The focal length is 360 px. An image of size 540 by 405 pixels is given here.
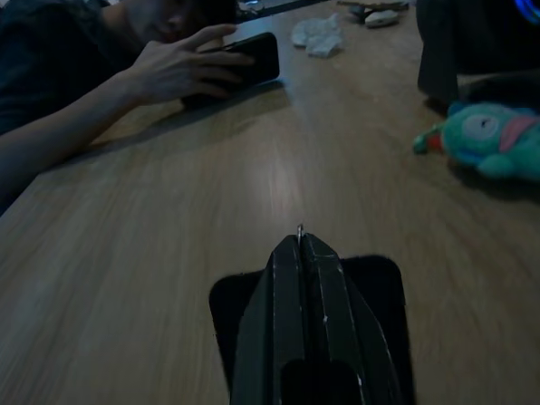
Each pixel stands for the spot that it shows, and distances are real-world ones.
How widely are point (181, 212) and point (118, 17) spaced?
0.52 m

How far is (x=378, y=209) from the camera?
0.858 ft

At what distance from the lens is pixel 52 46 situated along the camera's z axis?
1.829 feet

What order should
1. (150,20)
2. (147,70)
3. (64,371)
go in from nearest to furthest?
1. (64,371)
2. (147,70)
3. (150,20)

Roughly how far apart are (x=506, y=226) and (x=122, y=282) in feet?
0.85

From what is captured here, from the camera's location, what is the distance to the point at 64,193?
0.41m

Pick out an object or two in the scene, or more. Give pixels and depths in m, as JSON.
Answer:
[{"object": "dark phone", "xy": [258, 58], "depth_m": 0.512}, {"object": "table", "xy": [255, 168], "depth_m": 0.353}]

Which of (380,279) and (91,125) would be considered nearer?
(380,279)

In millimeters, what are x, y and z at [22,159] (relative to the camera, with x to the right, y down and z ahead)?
(-323, -57, 474)

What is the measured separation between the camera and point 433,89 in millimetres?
349

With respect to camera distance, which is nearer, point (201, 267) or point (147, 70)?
point (201, 267)

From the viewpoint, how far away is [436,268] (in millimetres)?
210

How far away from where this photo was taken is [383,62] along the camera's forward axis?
0.50 meters

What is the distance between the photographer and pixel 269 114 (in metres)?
0.45

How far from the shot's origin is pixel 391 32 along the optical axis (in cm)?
60.0

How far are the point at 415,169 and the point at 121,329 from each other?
0.24m

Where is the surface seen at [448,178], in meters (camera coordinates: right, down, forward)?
(0.132, -0.017, 0.269)

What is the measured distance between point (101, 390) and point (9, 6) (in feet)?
1.93
